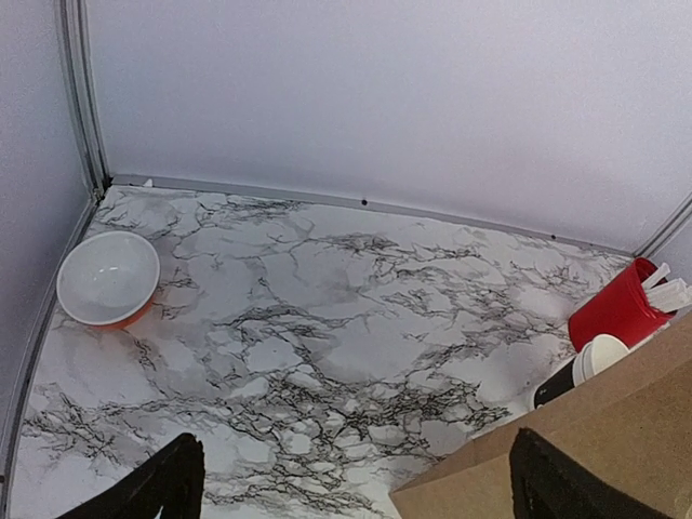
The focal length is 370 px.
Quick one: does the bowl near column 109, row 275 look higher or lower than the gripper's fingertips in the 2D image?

The bowl near column 109, row 275 is higher in the 2D image.

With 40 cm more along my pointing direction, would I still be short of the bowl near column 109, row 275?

No

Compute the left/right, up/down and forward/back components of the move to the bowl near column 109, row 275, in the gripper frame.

It's 27.4 cm to the left, 6.7 cm down and 25.0 cm forward in the gripper's frame.

